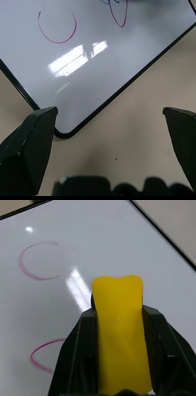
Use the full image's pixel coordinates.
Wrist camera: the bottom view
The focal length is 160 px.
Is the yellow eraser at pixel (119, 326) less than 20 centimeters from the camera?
Yes
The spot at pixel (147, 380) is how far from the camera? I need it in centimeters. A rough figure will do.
Roughly 8 centimeters
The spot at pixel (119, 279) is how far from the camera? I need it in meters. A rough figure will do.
Roughly 0.11 meters
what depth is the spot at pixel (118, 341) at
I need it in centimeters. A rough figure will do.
Roughly 8 centimeters
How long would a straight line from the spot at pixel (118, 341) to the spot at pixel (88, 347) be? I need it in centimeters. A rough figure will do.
Roughly 2 centimeters
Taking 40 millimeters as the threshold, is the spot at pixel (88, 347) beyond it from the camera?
Yes
